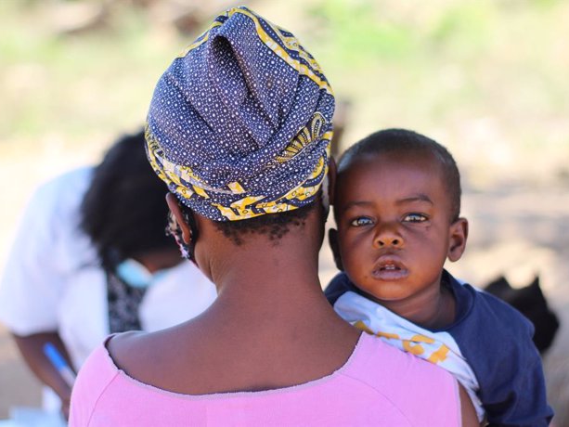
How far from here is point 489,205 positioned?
18.2m

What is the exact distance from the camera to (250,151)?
299 centimetres

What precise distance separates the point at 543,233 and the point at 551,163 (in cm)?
402

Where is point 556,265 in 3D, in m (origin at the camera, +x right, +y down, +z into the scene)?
(2.29, 0.44, 15.03)

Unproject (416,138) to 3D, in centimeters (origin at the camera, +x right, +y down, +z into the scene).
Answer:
(27, -16, 371)

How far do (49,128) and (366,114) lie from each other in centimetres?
418

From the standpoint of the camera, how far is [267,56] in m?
3.03

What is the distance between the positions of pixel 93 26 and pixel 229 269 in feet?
93.2

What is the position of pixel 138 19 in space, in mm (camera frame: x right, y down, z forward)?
(-2535, -3383, 31040)

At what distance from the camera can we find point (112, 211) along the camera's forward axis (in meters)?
5.17

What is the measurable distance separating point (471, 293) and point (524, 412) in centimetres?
30

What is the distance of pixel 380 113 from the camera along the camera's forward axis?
2351 centimetres

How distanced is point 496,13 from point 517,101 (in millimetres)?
5534

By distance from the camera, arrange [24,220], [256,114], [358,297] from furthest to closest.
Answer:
[24,220]
[358,297]
[256,114]

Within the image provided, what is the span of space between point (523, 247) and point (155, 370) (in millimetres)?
12950

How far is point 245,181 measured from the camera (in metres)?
2.98

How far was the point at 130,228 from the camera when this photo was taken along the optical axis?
5.15m

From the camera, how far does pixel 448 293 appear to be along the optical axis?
3907 millimetres

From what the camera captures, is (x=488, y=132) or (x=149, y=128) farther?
(x=488, y=132)

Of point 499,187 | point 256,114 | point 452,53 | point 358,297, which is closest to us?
point 256,114

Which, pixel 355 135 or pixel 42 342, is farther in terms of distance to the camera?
pixel 355 135

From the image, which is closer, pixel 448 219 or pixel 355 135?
pixel 448 219

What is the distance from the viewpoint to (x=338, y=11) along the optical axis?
95.3 ft
